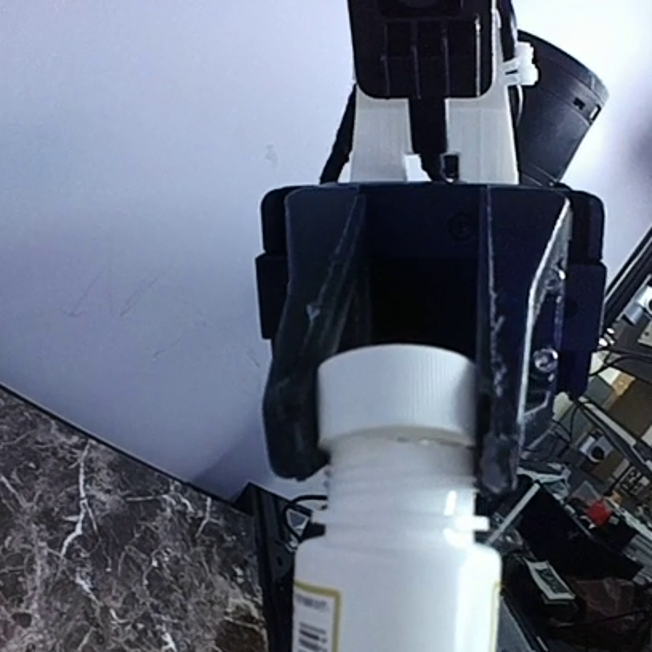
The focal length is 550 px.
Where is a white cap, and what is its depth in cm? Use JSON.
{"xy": [401, 388], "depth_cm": 8.2}
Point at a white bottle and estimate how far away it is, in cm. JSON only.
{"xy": [398, 588], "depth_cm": 7.7}
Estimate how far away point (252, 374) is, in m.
0.703
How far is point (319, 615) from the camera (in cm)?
7.9
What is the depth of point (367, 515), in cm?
8.3
